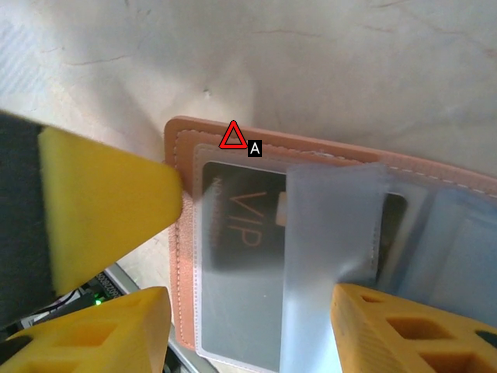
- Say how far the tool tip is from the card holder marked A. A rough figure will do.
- The fingertips are 5 centimeters from the card holder marked A.
